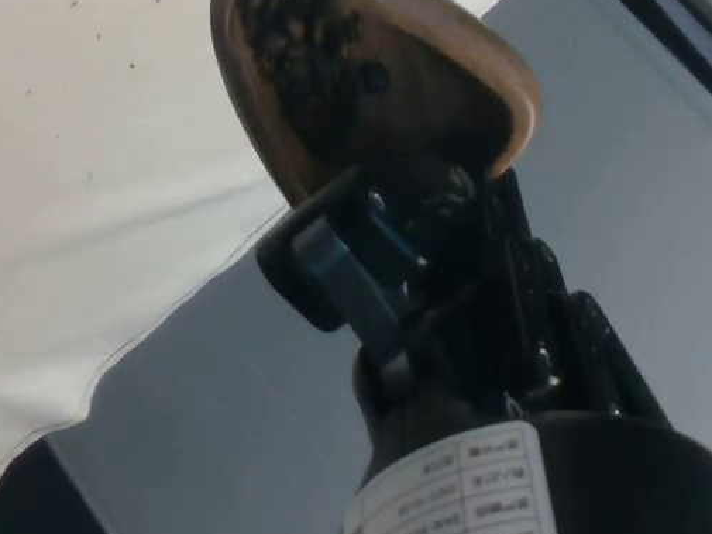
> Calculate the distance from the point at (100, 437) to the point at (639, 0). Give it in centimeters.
113.0 cm
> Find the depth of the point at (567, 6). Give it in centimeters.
129.9 cm
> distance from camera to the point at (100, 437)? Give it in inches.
58.6 in
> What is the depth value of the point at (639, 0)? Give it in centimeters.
132.1 cm
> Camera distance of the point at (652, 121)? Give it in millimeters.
1271 mm
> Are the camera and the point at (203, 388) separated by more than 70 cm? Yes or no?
yes
